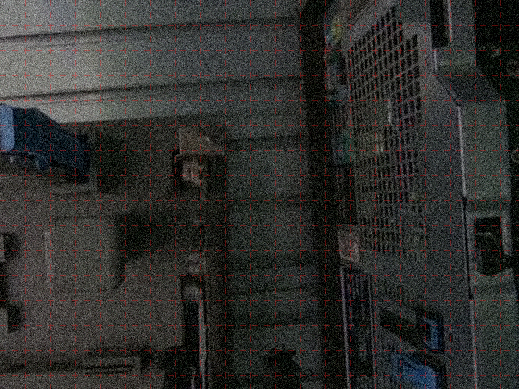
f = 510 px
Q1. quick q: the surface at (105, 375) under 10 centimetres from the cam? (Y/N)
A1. N

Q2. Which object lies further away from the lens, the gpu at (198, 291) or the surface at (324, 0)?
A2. the surface at (324, 0)

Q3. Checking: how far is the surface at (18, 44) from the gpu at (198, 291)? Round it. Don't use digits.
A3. twenty-one centimetres

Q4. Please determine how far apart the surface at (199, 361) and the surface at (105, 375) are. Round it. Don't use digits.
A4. eight centimetres

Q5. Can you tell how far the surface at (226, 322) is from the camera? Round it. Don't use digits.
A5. thirty-three centimetres

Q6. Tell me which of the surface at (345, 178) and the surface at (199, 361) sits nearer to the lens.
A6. the surface at (199, 361)

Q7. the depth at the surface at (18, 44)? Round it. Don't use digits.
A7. thirty-three centimetres

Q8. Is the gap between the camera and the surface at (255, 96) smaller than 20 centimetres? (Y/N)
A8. N

